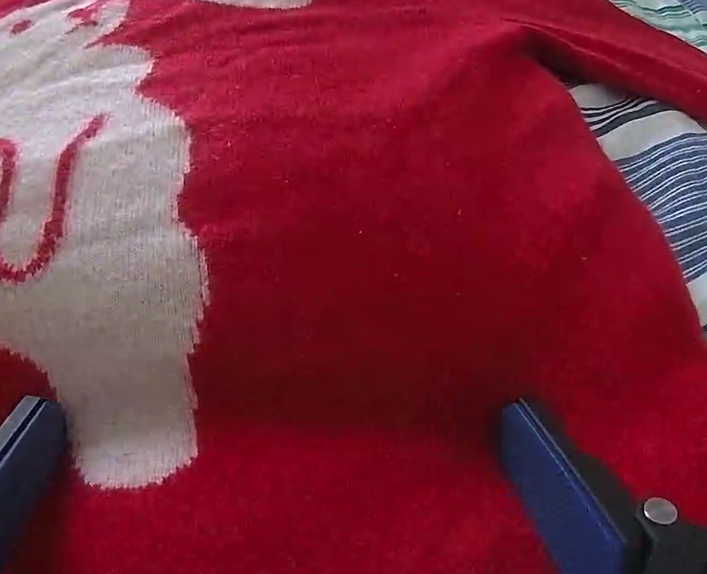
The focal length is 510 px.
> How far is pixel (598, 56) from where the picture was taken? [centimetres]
around 18.2 centimetres
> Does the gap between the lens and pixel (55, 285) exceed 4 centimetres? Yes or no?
yes
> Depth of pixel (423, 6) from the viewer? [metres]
around 0.184 metres
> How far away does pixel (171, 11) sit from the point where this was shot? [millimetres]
around 166 millimetres
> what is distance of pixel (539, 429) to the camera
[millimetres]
around 90 millimetres
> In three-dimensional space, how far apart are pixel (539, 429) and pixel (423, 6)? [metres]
around 0.168 metres
